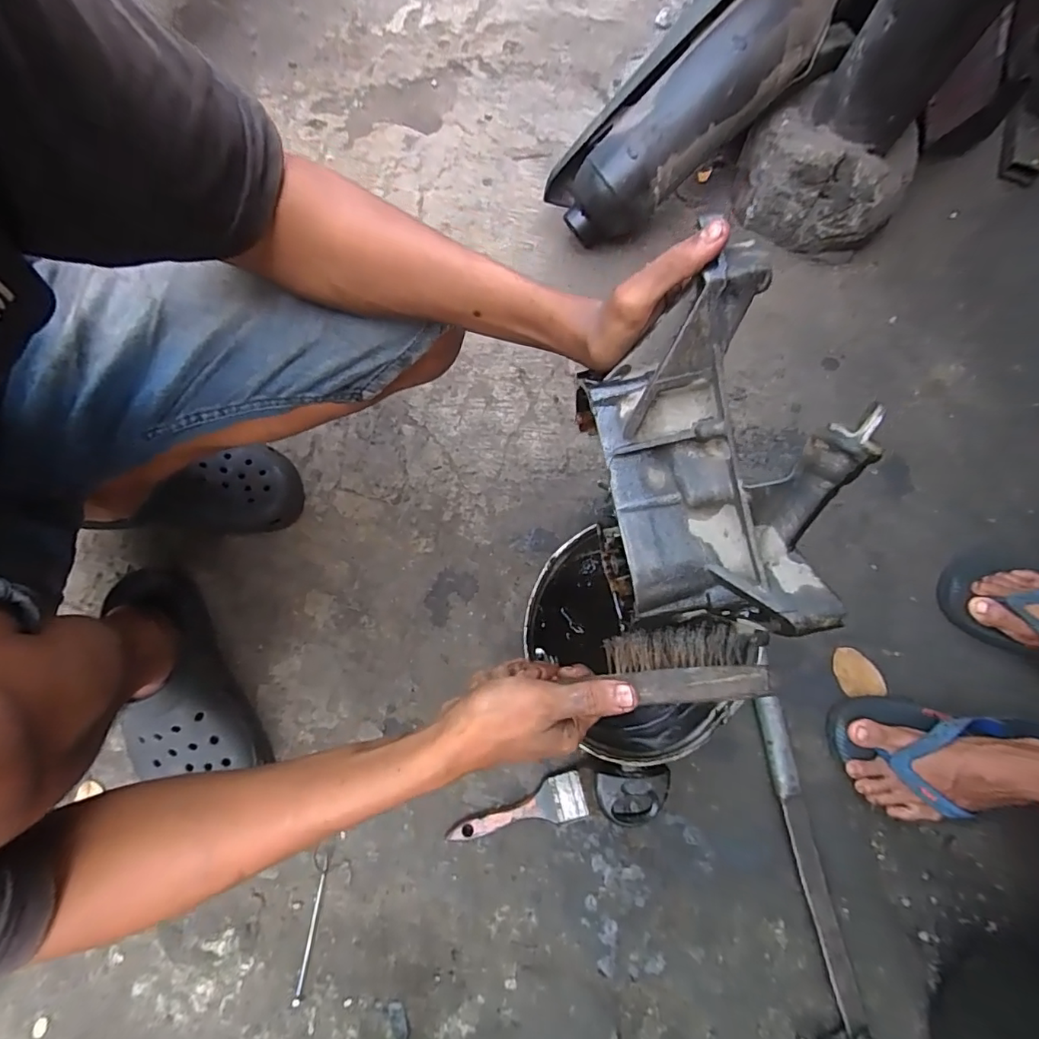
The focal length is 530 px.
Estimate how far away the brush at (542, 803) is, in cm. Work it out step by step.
Opposite edges: (446, 836), (586, 801)
Physical size across the line of sight: about 15.5 cm
Size in the image = sqrt((586 - 446)^2 + (836 - 801)^2) = 144 px
Distance from the camera = focal length * physical size / size in the image = 530 * 15.5 / 144 = 57.0 cm
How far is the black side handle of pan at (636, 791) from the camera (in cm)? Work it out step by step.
Opposite edges: (594, 790), (669, 790)
Physical size across the line of sight: about 7.2 cm
Size in the image = 669 - 594 = 75 px
Distance from the camera = focal length * physical size / size in the image = 530 * 7.2 / 75 = 50.9 cm
